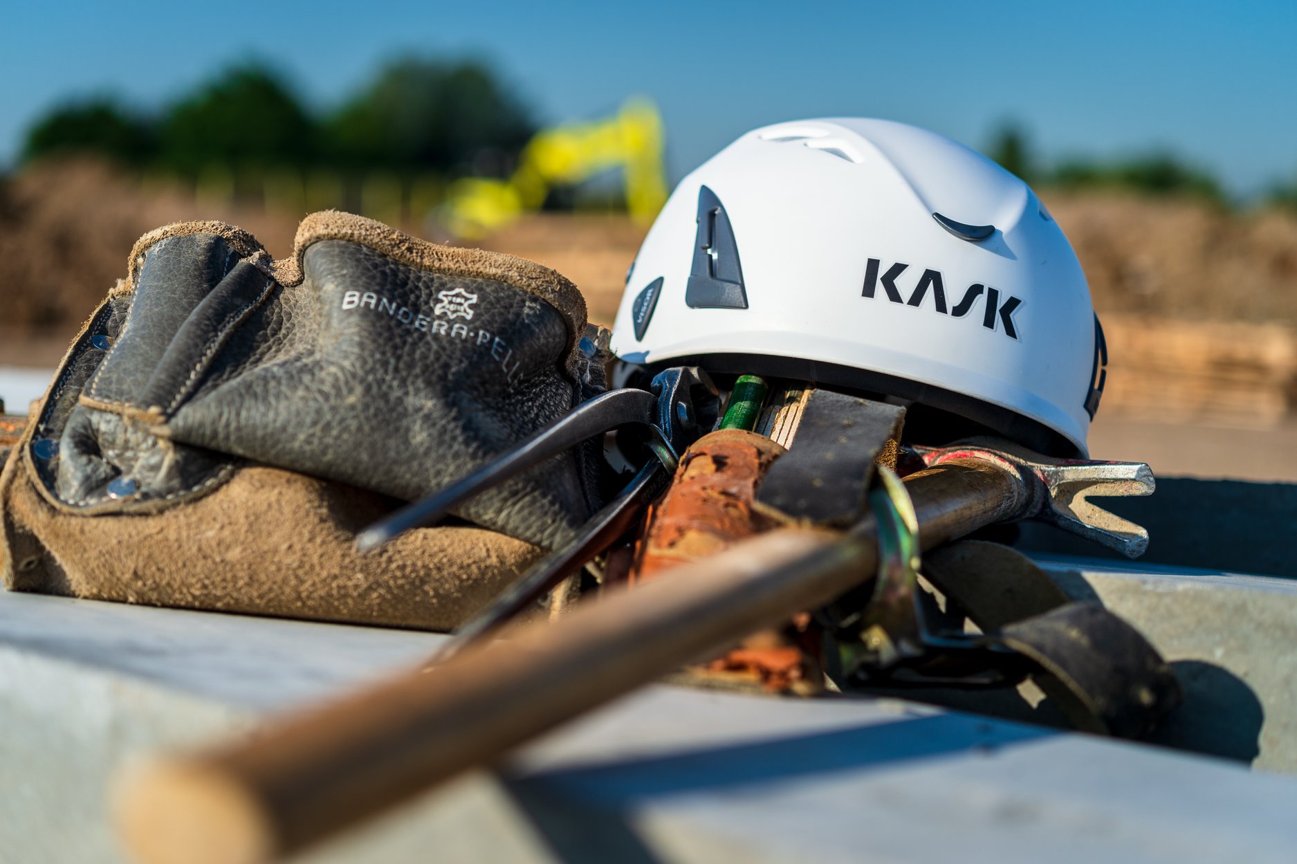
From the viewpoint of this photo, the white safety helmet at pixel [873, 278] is 0.939 m away.
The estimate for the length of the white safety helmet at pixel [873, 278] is 0.260 m.
